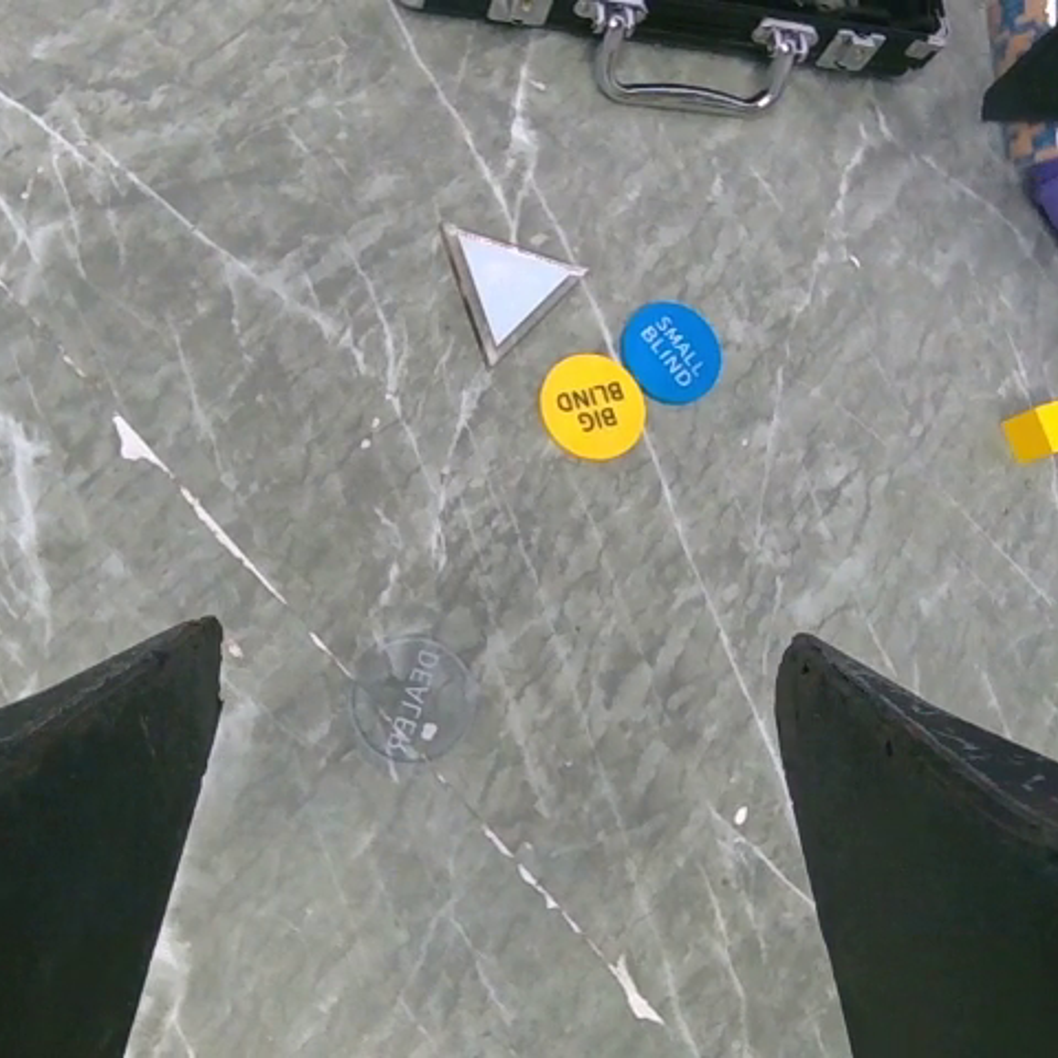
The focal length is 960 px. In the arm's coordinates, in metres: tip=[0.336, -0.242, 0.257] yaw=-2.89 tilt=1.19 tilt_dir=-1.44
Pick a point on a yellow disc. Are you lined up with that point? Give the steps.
Yellow disc: at (594, 406)
Going straight down, the gripper lands at: (342, 747)
Offset right in the image: about 0.100 m
Offset up in the image: about 0.153 m
Image right, in the arm's axes = (cos(yaw), sin(yaw)) = (cos(-2.89), sin(-2.89)) = (-0.969, -0.249)
Image up, in the arm's axes = (-sin(yaw), cos(yaw)) = (0.249, -0.969)
Move = offset right * image right + offset up * image up = 0.100 * (-0.969, -0.249) + 0.153 * (0.249, -0.969) = (-0.059, -0.173) m
Goal = tip + move = (0.336, -0.242) + (-0.059, -0.173) = (0.277, -0.415) m
Distance to move = sqrt((-0.059)^2 + (-0.173)^2) = 0.183 m
Lined up (within 0.02 m)? 0.183 >= 0.02, so no
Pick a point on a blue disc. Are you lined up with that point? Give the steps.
Blue disc: at (671, 342)
Going straight down, the gripper lands at: (342, 747)
Offset right in the image: about 0.139 m
Offset up in the image: about 0.190 m
Image right, in the arm's axes = (cos(yaw), sin(yaw)) = (cos(-2.89), sin(-2.89)) = (-0.969, -0.249)
Image up, in the arm's axes = (-sin(yaw), cos(yaw)) = (0.249, -0.969)
Move = offset right * image right + offset up * image up = 0.139 * (-0.969, -0.249) + 0.190 * (0.249, -0.969) = (-0.087, -0.219) m
Goal = tip + move = (0.336, -0.242) + (-0.087, -0.219) = (0.249, -0.461) m
Distance to move = sqrt((-0.087)^2 + (-0.219)^2) = 0.236 m
Lined up (within 0.02 m)? 0.236 >= 0.02, so no
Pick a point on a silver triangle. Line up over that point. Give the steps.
Silver triangle: at (514, 296)
Going straight down, the gripper lands at: (342, 747)
Offset right in the image: about 0.062 m
Offset up in the image: about 0.200 m
Image right, in the arm's axes = (cos(yaw), sin(yaw)) = (cos(-2.89), sin(-2.89)) = (-0.969, -0.249)
Image up, in the arm's axes = (-sin(yaw), cos(yaw)) = (0.249, -0.969)
Move = offset right * image right + offset up * image up = 0.062 * (-0.969, -0.249) + 0.200 * (0.249, -0.969) = (-0.010, -0.209) m
Goal = tip + move = (0.336, -0.242) + (-0.010, -0.209) = (0.326, -0.451) m
Distance to move = sqrt((-0.010)^2 + (-0.209)^2) = 0.209 m
Already lined up (within 0.02 m)? 0.209 >= 0.02, so no
